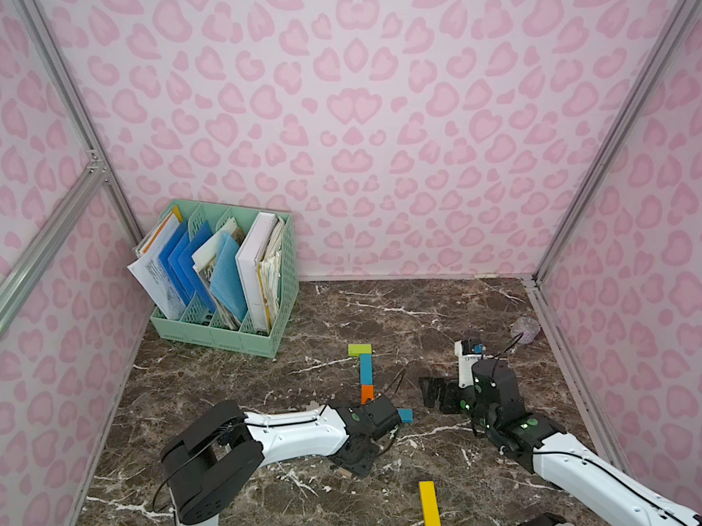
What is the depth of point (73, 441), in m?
0.882
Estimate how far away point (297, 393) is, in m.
0.990
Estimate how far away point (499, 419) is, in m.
0.641
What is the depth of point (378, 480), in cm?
85.2
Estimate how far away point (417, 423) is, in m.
0.934
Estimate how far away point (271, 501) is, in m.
0.830
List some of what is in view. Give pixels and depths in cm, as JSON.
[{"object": "yellow building block", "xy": [429, 496], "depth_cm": 82.3}, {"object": "white paper sheets", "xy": [148, 269], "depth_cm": 94.8}, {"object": "green plastic file basket", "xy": [220, 276], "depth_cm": 92.5}, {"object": "white booklets stack", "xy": [257, 255], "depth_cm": 90.7}, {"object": "blue folders", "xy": [176, 261], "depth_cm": 98.0}]
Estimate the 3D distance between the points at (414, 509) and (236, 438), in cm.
49.2
